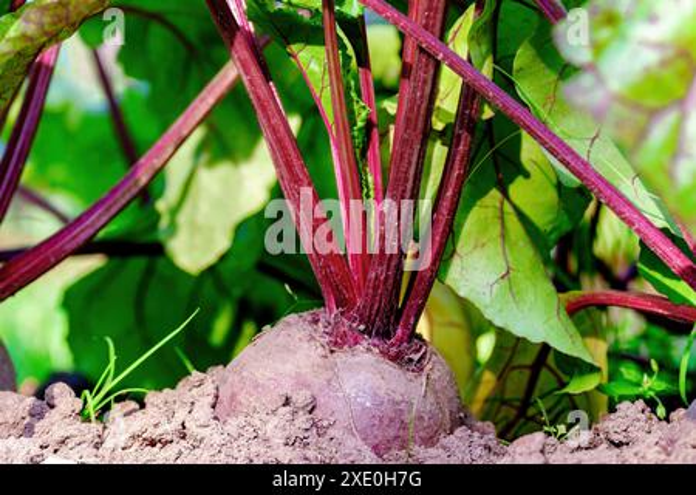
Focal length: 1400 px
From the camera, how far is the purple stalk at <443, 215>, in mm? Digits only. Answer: 475
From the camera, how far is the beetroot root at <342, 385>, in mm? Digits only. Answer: 452
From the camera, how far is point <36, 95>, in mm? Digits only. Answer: 563
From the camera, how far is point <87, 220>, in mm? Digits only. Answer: 538
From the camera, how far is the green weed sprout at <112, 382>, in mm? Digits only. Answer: 468
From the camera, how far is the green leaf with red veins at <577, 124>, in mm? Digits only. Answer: 489
